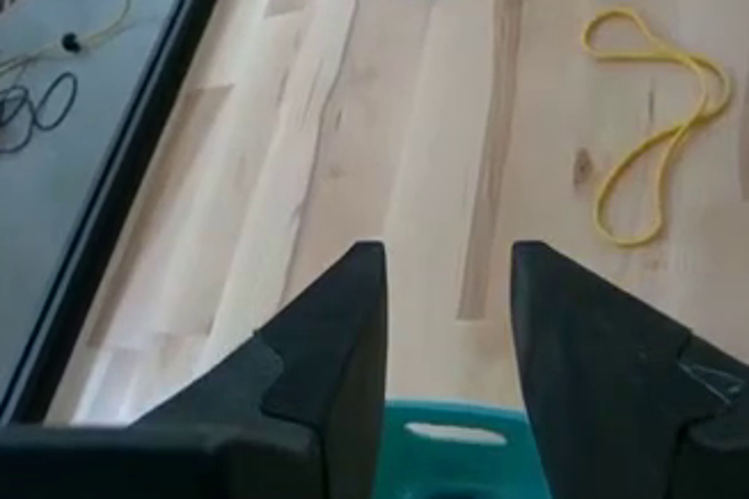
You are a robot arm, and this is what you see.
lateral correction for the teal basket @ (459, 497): right
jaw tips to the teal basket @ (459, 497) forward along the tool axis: 11cm
